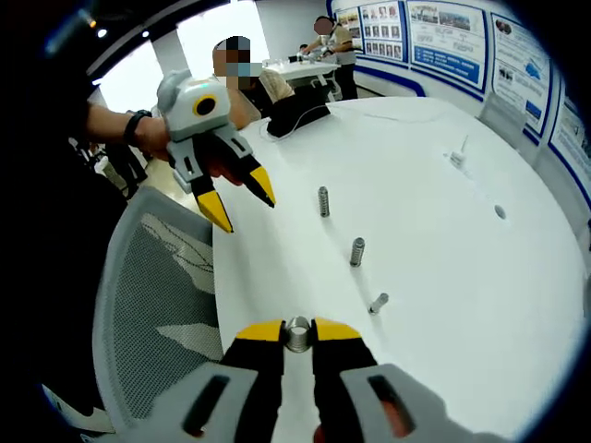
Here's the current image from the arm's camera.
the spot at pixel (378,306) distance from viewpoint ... 19.3 cm
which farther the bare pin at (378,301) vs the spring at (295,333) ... The bare pin
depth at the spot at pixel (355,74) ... 281.2 cm
